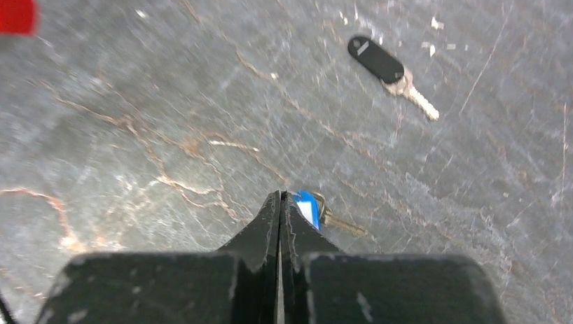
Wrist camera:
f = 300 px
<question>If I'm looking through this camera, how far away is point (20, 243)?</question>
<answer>17.6cm.</answer>
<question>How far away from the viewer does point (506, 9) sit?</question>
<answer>25.7cm.</answer>
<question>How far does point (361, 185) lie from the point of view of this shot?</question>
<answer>20.9cm.</answer>
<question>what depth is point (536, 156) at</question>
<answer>23.0cm.</answer>
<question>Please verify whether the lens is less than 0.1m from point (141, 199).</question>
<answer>No.</answer>
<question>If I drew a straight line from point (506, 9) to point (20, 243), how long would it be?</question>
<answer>39.5cm.</answer>
